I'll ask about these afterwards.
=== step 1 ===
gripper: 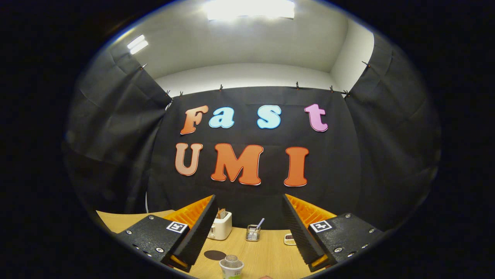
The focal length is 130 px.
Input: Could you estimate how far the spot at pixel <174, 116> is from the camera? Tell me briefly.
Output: 42.3 inches, roughly.
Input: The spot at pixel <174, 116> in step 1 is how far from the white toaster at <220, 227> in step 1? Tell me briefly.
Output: 45.4 inches
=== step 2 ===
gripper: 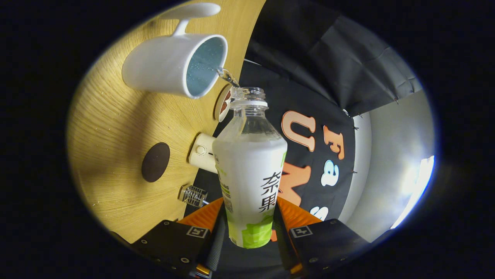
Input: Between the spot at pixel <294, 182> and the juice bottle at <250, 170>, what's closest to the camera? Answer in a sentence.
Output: Pretty sure it's the juice bottle at <250, 170>.
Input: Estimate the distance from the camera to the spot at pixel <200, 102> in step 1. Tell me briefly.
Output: About 42.7 inches from the camera.
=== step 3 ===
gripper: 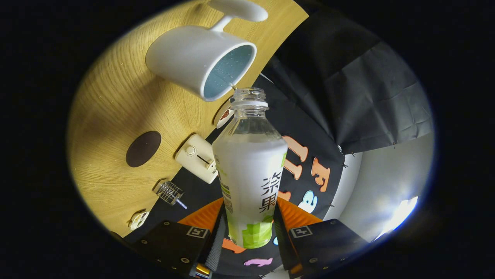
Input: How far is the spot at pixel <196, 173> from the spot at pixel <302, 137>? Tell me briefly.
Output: Close to 31.4 inches.
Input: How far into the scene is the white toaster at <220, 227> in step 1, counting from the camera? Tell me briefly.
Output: Around 18.0 inches.
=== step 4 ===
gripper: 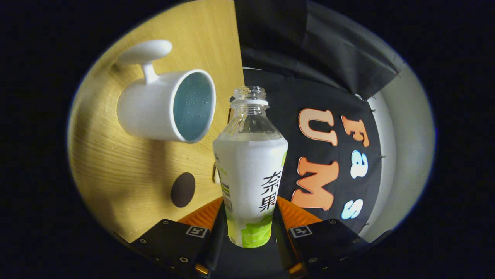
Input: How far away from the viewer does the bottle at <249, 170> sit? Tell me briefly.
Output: 3.2 inches from the camera.
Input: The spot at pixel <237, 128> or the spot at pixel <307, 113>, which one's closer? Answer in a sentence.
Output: The spot at pixel <237, 128> is nearer.
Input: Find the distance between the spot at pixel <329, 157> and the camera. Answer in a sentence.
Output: The depth is 25.3 inches.
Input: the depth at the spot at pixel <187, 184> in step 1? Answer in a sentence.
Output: It's 31.4 inches away.
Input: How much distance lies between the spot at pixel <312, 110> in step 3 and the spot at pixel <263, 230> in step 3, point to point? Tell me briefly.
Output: Close to 43.1 inches.
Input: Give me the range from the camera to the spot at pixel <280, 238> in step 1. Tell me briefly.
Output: 19.1 inches or so.
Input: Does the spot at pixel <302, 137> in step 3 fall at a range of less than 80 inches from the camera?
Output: yes
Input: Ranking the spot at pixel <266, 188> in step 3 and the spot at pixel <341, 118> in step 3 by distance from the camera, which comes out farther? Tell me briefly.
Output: the spot at pixel <341, 118> in step 3
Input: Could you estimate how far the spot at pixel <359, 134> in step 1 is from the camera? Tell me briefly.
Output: Depth: 28.3 inches.
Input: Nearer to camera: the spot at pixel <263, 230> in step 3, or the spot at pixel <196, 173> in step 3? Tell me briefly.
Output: the spot at pixel <263, 230> in step 3
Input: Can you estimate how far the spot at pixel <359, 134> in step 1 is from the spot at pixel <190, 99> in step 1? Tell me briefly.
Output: Just about 63.1 inches.
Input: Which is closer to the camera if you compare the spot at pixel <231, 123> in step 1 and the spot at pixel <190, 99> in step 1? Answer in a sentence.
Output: That's the spot at pixel <231, 123> in step 1.
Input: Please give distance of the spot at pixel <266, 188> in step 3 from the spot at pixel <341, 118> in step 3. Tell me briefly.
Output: Roughly 45.0 inches in a straight line.
